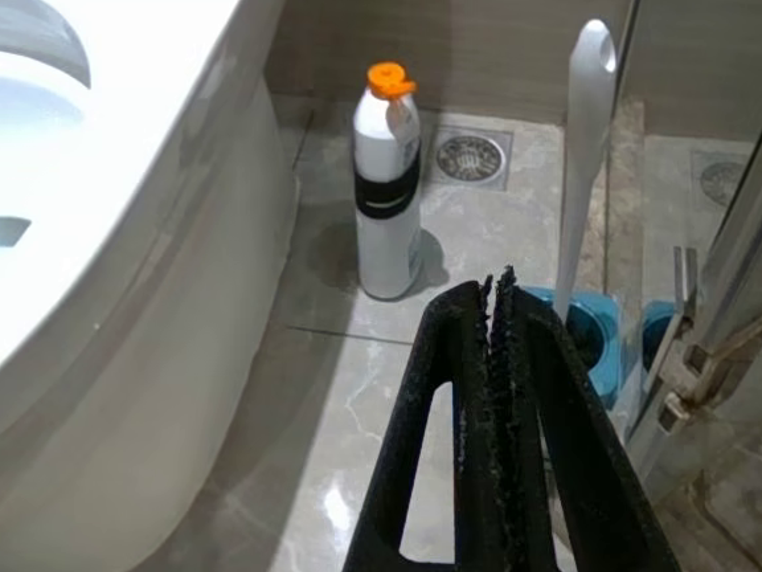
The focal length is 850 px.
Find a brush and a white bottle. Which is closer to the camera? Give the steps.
Brush: pixel (586, 141), depth: about 51.0 cm
White bottle: pixel (389, 187), depth: about 79.2 cm
Comparison: 51.0 < 79.2
Answer: brush
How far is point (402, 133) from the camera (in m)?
0.749
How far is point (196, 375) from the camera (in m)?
0.754
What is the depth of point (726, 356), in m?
0.479
